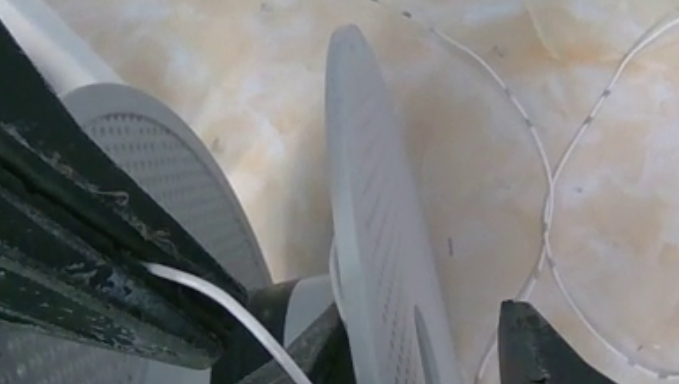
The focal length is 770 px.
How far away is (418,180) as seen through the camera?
0.309 meters

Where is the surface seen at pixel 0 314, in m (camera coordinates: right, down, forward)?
(-0.049, 0.018, 0.119)

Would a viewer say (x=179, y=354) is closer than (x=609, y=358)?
Yes

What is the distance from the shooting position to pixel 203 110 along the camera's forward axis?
0.333 m

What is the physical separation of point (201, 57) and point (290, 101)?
0.043 meters

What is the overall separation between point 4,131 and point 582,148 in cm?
24.6

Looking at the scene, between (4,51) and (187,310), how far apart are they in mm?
44

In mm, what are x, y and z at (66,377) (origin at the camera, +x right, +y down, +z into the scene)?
(-49, 34, 146)

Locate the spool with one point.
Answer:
(362,169)

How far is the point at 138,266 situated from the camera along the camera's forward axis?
109mm

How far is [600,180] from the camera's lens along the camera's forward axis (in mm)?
295

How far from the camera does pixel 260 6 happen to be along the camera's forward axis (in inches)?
13.19

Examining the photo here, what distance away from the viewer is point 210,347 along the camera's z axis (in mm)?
121

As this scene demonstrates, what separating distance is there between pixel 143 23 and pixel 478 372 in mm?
204

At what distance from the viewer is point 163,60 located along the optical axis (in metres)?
0.339

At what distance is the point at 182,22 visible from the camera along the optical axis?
0.341m

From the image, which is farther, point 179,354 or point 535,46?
point 535,46

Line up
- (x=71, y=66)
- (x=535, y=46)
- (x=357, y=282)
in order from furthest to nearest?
(x=71, y=66), (x=535, y=46), (x=357, y=282)
